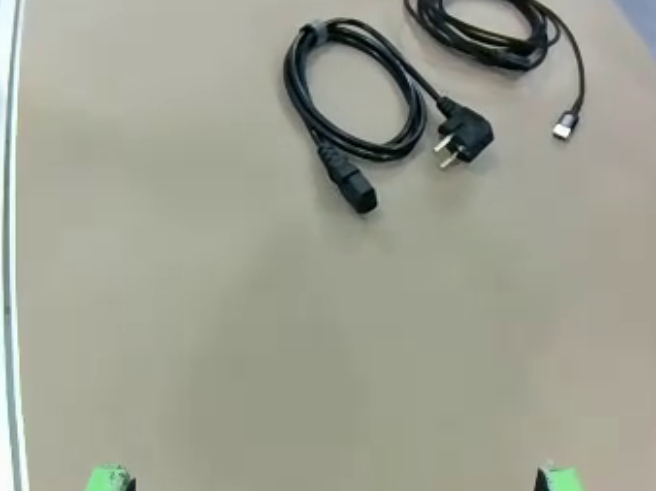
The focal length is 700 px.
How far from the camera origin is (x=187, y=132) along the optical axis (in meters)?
0.517

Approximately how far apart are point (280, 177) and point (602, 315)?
0.823ft

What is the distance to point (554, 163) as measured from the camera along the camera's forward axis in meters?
0.542

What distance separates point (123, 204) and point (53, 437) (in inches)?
6.76

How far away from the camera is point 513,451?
409 millimetres

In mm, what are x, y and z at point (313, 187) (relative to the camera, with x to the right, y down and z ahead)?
(-10, -42, 501)

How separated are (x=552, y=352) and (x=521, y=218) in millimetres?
109

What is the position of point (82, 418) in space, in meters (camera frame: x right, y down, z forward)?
(-0.147, 0.101, 0.390)

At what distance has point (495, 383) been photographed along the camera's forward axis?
17.03 inches

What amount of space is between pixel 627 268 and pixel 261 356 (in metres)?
0.281

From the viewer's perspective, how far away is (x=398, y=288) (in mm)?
463

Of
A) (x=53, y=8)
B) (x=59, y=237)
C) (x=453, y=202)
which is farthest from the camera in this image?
(x=53, y=8)

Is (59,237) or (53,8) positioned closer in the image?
(59,237)

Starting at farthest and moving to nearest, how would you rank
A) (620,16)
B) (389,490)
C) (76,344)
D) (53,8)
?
(620,16)
(53,8)
(76,344)
(389,490)

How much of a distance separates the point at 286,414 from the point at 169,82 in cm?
28.9

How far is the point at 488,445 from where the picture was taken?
1.341 feet

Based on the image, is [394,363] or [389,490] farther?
[394,363]

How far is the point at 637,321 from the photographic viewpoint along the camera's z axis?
1.543 ft

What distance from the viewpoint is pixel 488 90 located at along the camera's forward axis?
1.900ft

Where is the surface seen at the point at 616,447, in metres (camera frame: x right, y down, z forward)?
(0.189, 0.128, 0.416)

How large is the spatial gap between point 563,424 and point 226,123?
12.84 inches

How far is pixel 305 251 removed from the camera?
1.543ft

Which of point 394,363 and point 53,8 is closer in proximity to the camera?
point 394,363
